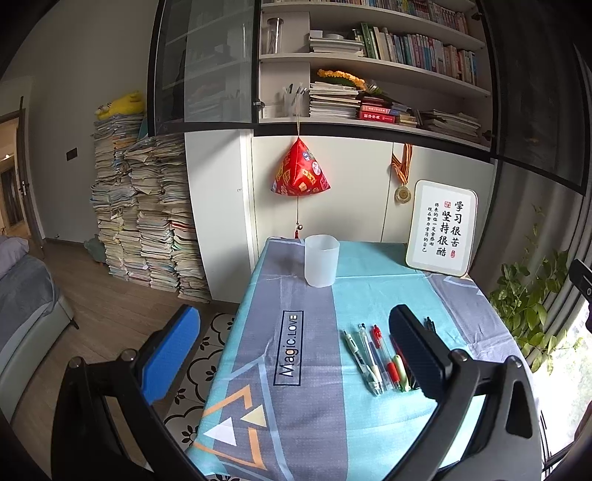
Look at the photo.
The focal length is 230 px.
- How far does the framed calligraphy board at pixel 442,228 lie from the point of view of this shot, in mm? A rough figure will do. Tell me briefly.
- The distance from the camera to the framed calligraphy board at pixel 442,228 is 514 millimeters.
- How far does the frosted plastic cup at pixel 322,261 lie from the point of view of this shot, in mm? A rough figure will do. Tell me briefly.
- The distance from the camera to the frosted plastic cup at pixel 322,261 is 462 millimeters.
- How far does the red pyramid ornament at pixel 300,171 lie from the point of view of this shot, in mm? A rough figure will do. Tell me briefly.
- The distance from the camera to the red pyramid ornament at pixel 300,171 is 672 millimeters.
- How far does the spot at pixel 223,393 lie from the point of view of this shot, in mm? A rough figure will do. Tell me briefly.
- The distance from the camera to the spot at pixel 223,393 is 258 millimeters.
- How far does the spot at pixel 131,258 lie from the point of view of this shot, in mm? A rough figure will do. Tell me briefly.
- The distance from the camera to the spot at pixel 131,258 is 1147 millimeters.
